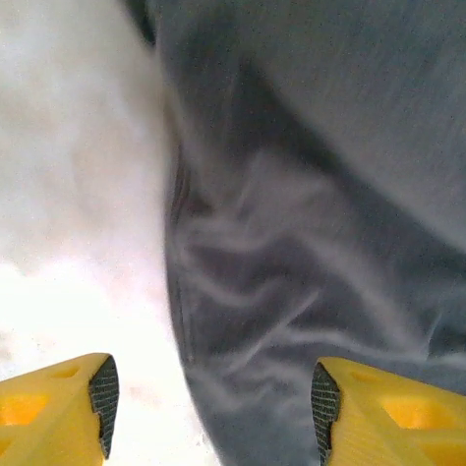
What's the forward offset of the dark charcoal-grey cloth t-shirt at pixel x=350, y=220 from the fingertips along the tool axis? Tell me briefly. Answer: Approximately 0.076 metres.
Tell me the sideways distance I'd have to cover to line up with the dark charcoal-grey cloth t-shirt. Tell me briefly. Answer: 0.056 metres to the right or so.
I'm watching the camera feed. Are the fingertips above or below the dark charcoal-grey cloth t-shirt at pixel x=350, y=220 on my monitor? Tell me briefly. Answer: In the image, the fingertips are below the dark charcoal-grey cloth t-shirt at pixel x=350, y=220.
